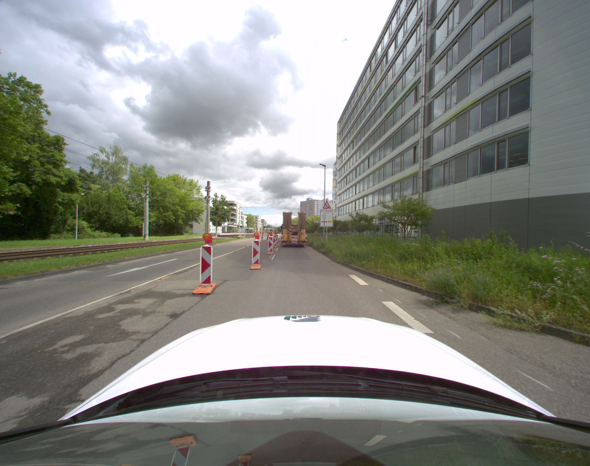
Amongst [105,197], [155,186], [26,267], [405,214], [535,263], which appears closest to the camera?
[535,263]

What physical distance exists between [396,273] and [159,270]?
8.80 m

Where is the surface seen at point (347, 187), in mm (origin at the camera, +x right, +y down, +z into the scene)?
(11024, -9925, 50562)

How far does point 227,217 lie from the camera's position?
72.5m

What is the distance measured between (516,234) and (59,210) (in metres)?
42.4

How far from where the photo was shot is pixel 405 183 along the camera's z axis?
27.1 meters

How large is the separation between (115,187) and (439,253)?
5508 centimetres

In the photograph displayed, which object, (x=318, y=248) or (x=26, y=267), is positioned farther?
(x=318, y=248)

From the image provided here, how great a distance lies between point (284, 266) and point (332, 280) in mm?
3480

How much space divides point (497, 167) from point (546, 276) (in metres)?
14.4

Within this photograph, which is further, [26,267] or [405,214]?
[405,214]

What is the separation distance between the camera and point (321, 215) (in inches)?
817

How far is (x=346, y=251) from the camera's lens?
10835 millimetres

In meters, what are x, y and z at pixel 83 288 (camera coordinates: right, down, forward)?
(-5.84, 1.52, 5.99)

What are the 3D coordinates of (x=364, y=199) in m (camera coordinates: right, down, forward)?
(11.69, -5.71, 39.43)

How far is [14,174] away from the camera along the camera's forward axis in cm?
1813

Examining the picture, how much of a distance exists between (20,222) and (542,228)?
5260cm

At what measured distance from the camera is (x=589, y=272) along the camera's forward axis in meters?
3.78

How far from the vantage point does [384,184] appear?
31.6 meters

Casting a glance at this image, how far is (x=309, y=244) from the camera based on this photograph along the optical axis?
24179 millimetres

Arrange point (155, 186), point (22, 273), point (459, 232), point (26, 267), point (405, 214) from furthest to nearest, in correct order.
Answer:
point (155, 186)
point (459, 232)
point (405, 214)
point (26, 267)
point (22, 273)

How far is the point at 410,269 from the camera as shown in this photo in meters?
6.50

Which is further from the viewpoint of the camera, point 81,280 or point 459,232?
point 459,232
